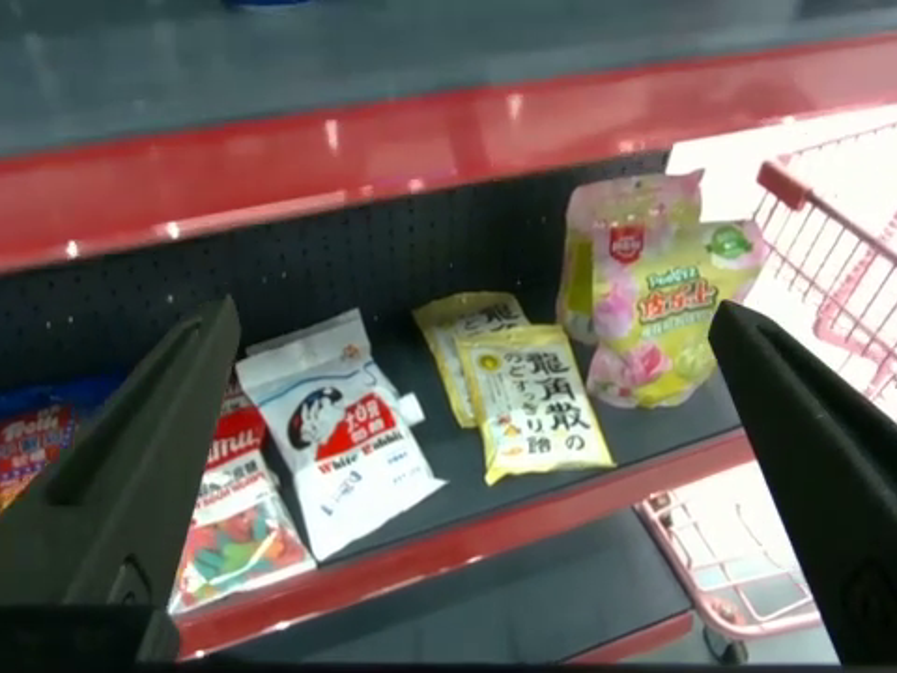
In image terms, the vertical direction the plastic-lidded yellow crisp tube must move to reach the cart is up.
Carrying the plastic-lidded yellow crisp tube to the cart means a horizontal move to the right in the frame.
